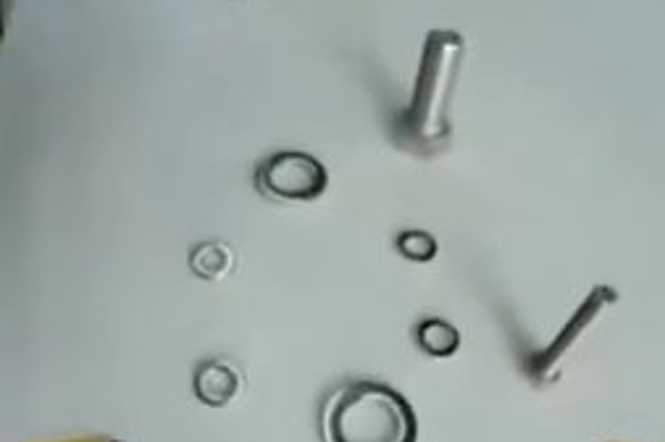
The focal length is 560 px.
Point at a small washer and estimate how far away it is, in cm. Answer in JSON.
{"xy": [293, 177], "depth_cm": 27.4}
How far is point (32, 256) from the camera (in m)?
0.226
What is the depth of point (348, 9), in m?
0.402
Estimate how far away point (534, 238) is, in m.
0.261
